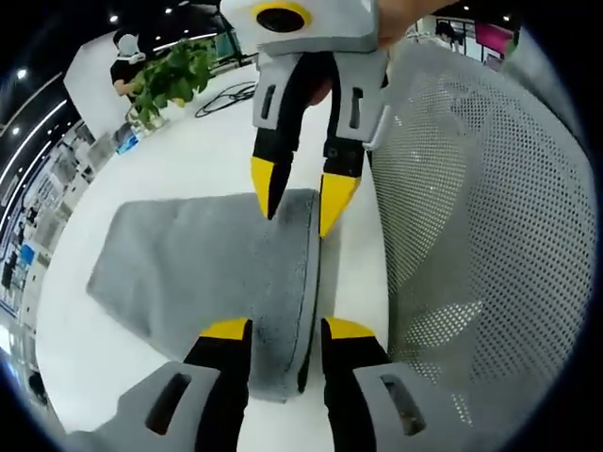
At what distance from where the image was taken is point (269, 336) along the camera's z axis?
0.125 m

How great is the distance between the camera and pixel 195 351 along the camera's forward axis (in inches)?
2.66

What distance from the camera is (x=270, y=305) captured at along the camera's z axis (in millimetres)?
139

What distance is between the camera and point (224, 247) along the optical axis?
178mm

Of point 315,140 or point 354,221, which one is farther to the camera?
point 315,140

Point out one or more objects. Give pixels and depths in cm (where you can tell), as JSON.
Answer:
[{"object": "grey towel", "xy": [207, 268], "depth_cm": 16.9}, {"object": "mesh chair", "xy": [471, 235]}, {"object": "white table", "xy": [189, 160], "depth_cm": 32.7}]

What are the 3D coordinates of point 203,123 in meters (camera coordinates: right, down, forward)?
(-0.243, -0.281, 0.441)

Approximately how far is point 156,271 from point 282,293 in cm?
14.9

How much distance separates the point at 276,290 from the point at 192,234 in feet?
0.385

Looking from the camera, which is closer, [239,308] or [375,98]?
[375,98]

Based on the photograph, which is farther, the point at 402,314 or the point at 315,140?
the point at 315,140

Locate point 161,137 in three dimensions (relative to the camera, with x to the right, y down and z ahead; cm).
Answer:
(-43.4, -29.7, 49.5)

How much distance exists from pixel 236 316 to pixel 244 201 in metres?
0.115

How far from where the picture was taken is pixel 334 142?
11.5cm

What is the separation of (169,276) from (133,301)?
0.066 meters

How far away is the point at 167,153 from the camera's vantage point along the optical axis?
0.388 metres

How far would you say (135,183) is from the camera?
35.3 cm

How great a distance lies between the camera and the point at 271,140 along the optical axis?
13.3cm
